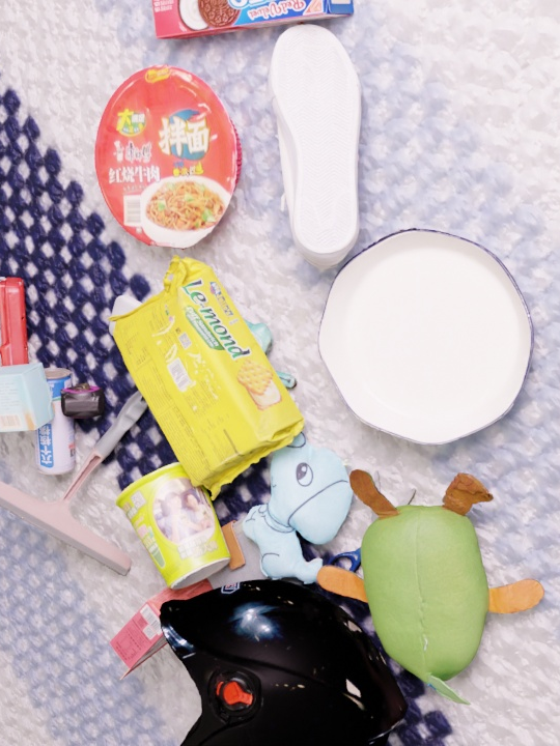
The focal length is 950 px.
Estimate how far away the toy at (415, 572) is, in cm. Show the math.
Opposite edges: (350, 472), (537, 604)
True size ≈ 23.3 cm
Size in the image = √((537 - 350)² + (604 - 472)²) = 229 px
Depth = focal length · true size / size in the image = 950 · 23.3 / 229 = 96.7 cm
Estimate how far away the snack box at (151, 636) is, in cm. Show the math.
Opposite edges: (122, 677), (212, 587)
True size ≈ 15.7 cm
Size in the image = √((212 - 122)² + (677 - 587)²) = 127 px
Depth = focal length · true size / size in the image = 950 · 15.7 / 127 = 117.4 cm
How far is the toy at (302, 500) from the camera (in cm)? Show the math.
Opposite edges: (326, 448), (265, 576)
True size ≈ 15.6 cm
Size in the image = √((326 - 265)² + (576 - 448)²) = 142 px
Depth = focal length · true size / size in the image = 950 · 15.6 / 142 = 104.4 cm
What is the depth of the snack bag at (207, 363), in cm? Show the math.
Opposite edges: (170, 262), (285, 447)
True size ≈ 24.2 cm
Size in the image = √((285 - 170)² + (447 - 262)²) = 218 px
Depth = focal length · true size / size in the image = 950 · 24.2 / 218 = 105.5 cm
